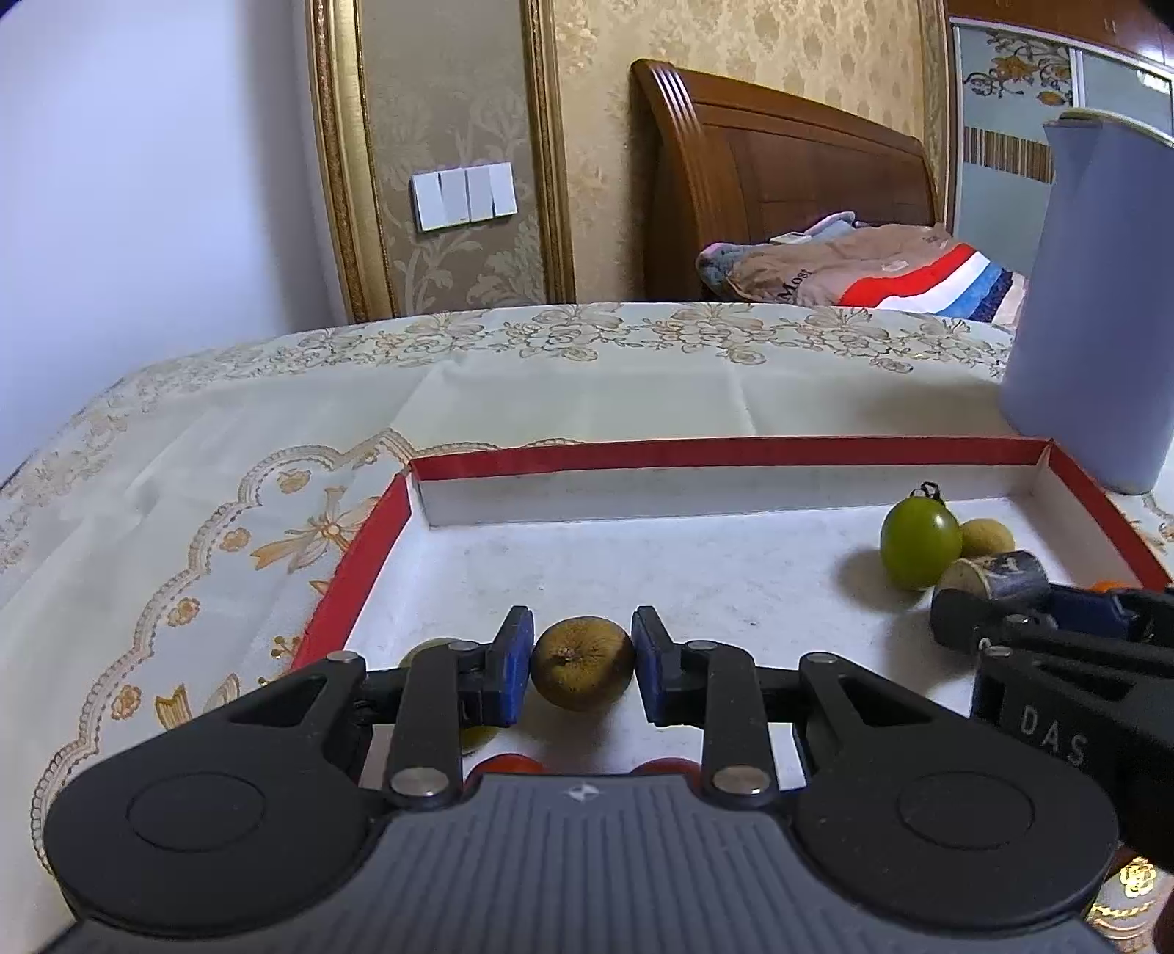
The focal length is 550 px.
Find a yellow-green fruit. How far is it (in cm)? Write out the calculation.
Location: (585, 660)
Edge pixels: (582, 616), (582, 711)
Span in the image = 711 - 616 = 95 px
Physical span ≈ 2.5 cm
Depth = focal length · physical span / span in the image = 550 · 2.5 / 95 = 14.5 cm
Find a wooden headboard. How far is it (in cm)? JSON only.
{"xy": [752, 164], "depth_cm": 107.0}
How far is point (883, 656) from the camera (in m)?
0.164
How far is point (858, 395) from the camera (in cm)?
32.7
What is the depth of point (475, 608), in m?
0.199
